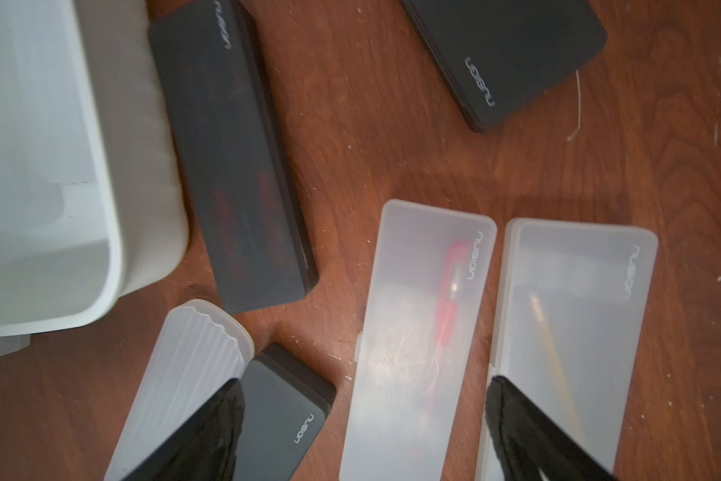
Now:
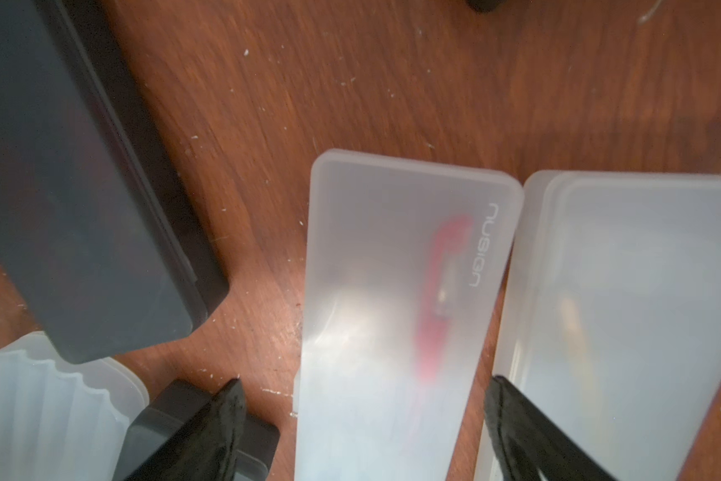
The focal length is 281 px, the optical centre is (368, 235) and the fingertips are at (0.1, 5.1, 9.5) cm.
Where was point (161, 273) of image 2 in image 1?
[290, 261]
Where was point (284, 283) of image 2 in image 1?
[353, 279]
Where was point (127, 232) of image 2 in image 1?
[276, 236]
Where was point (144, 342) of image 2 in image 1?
[276, 301]
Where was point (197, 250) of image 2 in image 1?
[308, 251]
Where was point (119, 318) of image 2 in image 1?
[260, 286]
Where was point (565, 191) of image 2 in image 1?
[520, 228]
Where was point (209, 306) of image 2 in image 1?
[310, 287]
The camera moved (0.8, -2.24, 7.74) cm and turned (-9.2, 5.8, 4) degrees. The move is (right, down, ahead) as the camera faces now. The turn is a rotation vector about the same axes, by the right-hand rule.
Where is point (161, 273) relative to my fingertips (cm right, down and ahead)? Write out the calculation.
Same point in image 1: (290, 261)
Lens distortion: small
Without the rotation = (290, 261) rotated by (9.2, -5.8, -4) degrees = (259, 222)
Shift in x = 259 - 161 = 98 px
Pixels from centre = 259 - 368 = -109 px
Depth = (focal length * move right - pixels from centre * move ahead) / shift = (281 * 0.8 - (-109) * 7.74) / 98 = (224.8 - (-843.66)) / 98 = 1068.46 / 98 = 10.9 cm
Right of the camera = (x - centre x) * depth / focal length = (161 - 368) * 10.9 / 281 = -8.0 cm
Down from the camera = (y - centre y) * depth / focal length = (273 - 235) * 10.9 / 281 = 1.5 cm
From the fingertips = (right, down, depth) - fingertips = (-8.0, 1.5, 10.9) - (0.1, 5.1, 9.5) = (-8.1, -3.6, 1.4) cm
Would closing now pinch that exact spot? no
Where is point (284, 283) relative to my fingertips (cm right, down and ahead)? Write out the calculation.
Same point in image 1: (353, 279)
Lens distortion: small
Without the rotation = (353, 279) rotated by (9.2, -5.8, -4) degrees = (326, 236)
Shift in y = 236 - 283 = -47 px
Pixels from centre = 236 - 235 = 1 px
Depth = (focal length * move down - pixels from centre * move ahead) / shift = (281 * (-2.24) - 1 * 7.74) / (-47) = (-629.44 - 7.74) / (-47) = -637.18 / (-47) = 13.6 cm
Right of the camera = (x - centre x) * depth / focal length = (284 - 368) * 13.6 / 281 = -4.1 cm
Down from the camera = (y - centre y) * depth / focal length = (283 - 235) * 13.6 / 281 = 2.3 cm
From the fingertips = (right, down, depth) - fingertips = (-4.1, 2.3, 13.6) - (0.1, 5.1, 9.5) = (-4.2, -2.8, 4.1) cm
Would closing now pinch that exact spot? no
